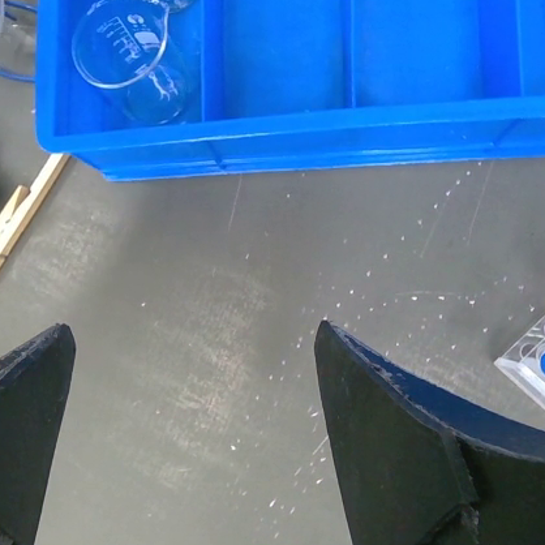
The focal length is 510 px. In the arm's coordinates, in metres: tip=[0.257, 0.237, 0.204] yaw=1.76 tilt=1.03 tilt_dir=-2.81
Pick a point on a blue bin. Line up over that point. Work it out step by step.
Blue bin: pixel (335, 56)
Spot straight below the gripper: (262, 337)
Gap right in the picture ≈ 0.051 m
Gap up in the picture ≈ 0.183 m
Picture right, in the arm's axes = (cos(yaw), sin(yaw)) = (cos(1.76), sin(1.76)) = (-0.188, 0.982)
Picture up, in the arm's axes = (-sin(yaw), cos(yaw)) = (-0.982, -0.188)
Move = gap right × picture right + gap up × picture up = 0.051 × (-0.188, 0.982) + 0.183 × (-0.982, -0.188) = (-0.189, 0.016) m
Target = tip + move = (0.257, 0.237) + (-0.189, 0.016) = (0.068, 0.253) m
Distance to move = √((-0.189)² + 0.016²) = 0.190 m
Lined up before moving (within 0.02 m)? 0.190 ≥ 0.02, so no
